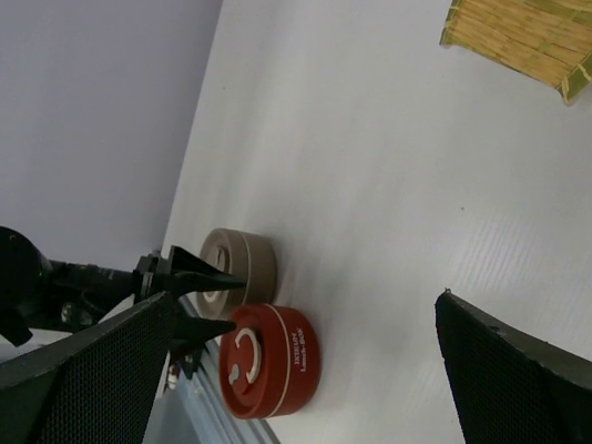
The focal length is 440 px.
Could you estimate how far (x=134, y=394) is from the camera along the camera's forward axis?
4.62 inches

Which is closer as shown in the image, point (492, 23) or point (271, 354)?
point (492, 23)

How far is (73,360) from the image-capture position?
0.09 meters

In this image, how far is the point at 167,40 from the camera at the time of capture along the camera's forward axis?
35.63 inches

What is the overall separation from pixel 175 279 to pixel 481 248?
22.9 centimetres

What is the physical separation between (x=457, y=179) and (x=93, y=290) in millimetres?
296

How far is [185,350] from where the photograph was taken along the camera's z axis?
389mm

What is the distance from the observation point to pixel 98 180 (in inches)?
36.17

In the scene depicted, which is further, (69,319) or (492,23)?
(69,319)

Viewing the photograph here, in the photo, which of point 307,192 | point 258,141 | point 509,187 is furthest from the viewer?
point 258,141

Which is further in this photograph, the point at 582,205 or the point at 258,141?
the point at 258,141

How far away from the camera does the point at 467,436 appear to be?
11.8 cm

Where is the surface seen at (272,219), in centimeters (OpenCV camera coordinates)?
(-3.0, -0.3, 56.5)

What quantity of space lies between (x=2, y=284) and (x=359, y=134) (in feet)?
1.06

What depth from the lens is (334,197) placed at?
46.0 cm

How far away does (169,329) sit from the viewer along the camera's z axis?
0.15m

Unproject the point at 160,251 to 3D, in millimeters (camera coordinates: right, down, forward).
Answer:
(-317, 70, 1024)

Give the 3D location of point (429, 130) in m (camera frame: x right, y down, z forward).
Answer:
(0.112, -0.076, 0.362)

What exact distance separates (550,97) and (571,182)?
6.1 cm

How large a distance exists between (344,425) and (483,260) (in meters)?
0.20

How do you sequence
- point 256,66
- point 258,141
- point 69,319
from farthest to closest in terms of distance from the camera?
point 256,66 → point 258,141 → point 69,319

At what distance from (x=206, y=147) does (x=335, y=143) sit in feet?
1.33

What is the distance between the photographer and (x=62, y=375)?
84 millimetres
